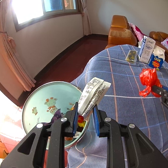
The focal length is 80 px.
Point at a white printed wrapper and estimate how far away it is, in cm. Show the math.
Pixel: (93, 94)
Opposite edges: (82, 90), (99, 102)
Size in the image = sqrt((99 - 82)^2 + (102 - 90)^2) = 21 px
Real size ≈ 3.1 cm
Depth = focal length * real size / size in the image = 80 * 3.1 / 21 = 11.8 cm
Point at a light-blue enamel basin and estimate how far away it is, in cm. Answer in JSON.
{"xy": [44, 95], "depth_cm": 27.7}
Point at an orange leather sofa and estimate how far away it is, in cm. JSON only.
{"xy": [120, 32], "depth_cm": 85.5}
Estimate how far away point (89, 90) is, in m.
0.119
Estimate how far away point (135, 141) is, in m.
0.043
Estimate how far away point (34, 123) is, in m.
0.223
